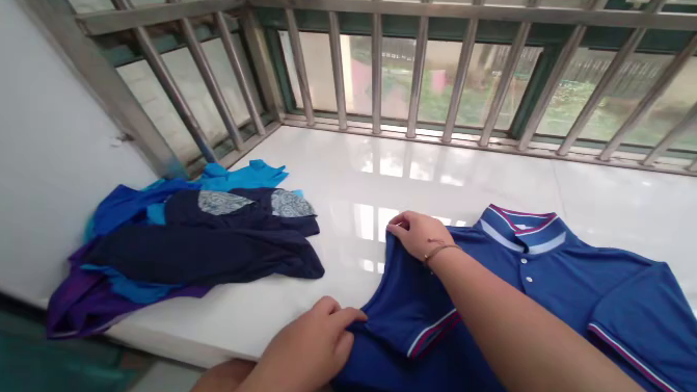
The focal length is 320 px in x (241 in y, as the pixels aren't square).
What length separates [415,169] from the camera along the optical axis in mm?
1023

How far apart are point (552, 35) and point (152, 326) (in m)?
1.057

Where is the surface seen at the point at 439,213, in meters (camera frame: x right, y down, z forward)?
(0.341, 0.083, 1.189)

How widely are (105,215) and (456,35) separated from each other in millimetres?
813

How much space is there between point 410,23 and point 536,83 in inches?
13.81

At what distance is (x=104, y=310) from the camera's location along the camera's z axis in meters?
0.552

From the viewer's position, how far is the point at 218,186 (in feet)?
2.352

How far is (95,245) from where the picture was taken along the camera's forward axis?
1.928ft

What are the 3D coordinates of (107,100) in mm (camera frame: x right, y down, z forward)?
(-372, -199, 525)

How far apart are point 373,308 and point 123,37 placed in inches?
26.68

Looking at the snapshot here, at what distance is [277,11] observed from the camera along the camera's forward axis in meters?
0.725

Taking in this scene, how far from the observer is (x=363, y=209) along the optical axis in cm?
133.3

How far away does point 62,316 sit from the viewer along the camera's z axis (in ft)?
1.817

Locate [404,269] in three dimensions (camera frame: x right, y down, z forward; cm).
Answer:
(9.5, 15.7, 55.7)

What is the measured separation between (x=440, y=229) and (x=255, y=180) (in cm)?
43.1

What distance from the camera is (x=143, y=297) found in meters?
0.554

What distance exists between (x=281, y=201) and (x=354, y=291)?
0.871 feet

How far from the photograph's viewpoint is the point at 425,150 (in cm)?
90.9
